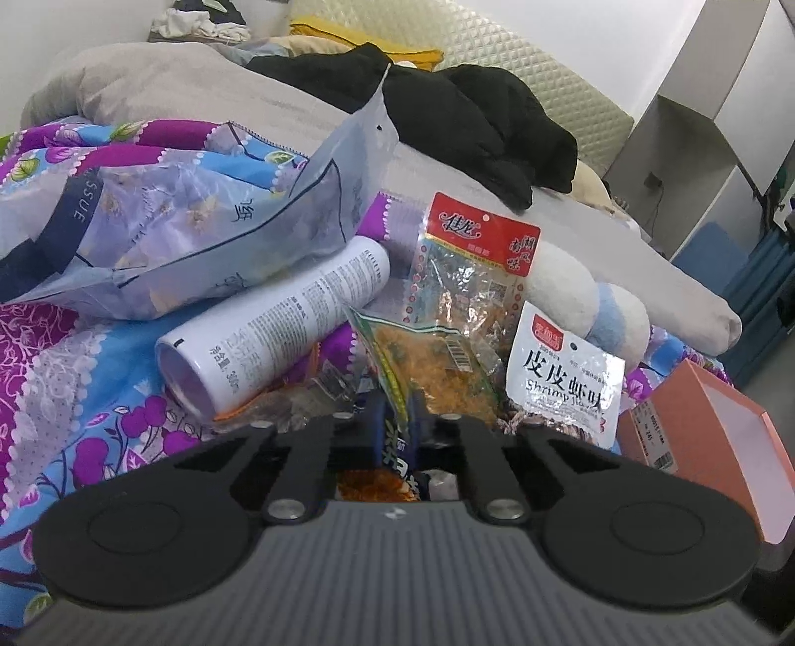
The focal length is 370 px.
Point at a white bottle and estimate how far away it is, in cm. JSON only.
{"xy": [227, 353], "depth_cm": 17.5}
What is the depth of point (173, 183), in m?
0.252
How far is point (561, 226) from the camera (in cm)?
61.7
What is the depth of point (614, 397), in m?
0.281
